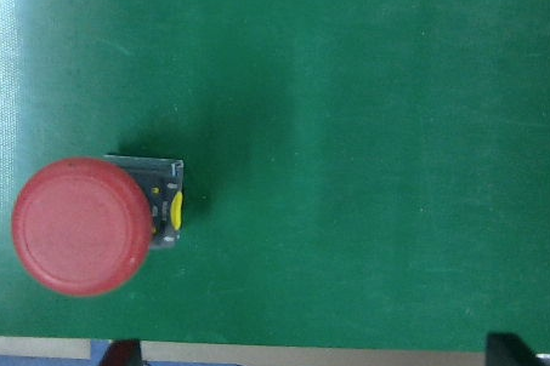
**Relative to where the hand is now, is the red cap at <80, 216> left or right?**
Left.

